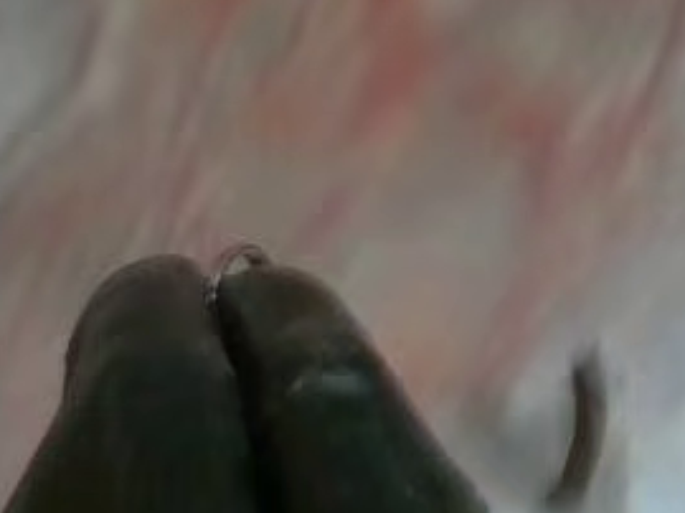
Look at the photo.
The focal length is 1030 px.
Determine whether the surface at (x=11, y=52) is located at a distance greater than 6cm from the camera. yes
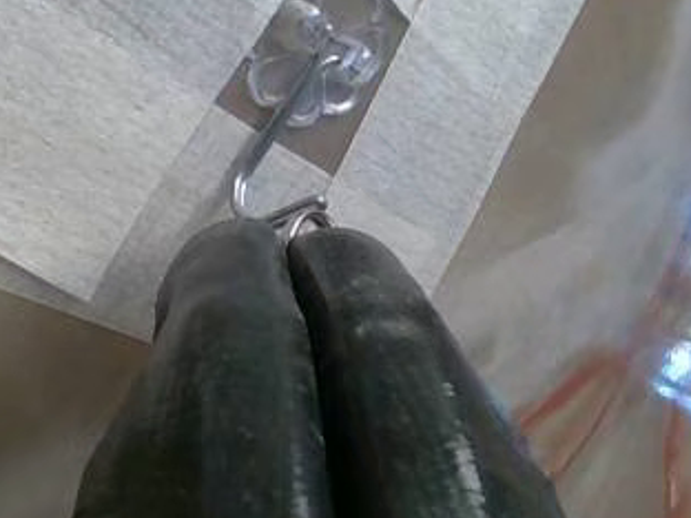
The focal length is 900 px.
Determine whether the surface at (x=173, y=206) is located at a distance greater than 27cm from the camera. no
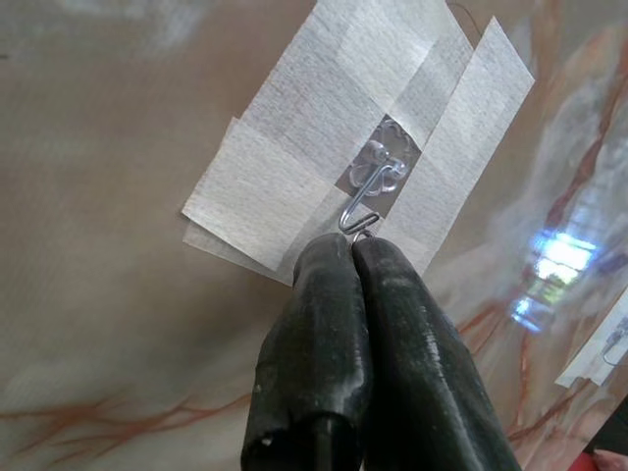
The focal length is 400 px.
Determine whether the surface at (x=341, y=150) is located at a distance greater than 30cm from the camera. no
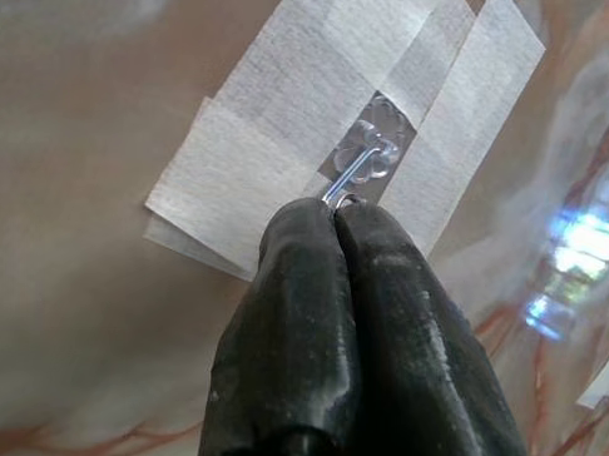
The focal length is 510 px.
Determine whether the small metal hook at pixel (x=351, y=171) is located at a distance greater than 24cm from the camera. no
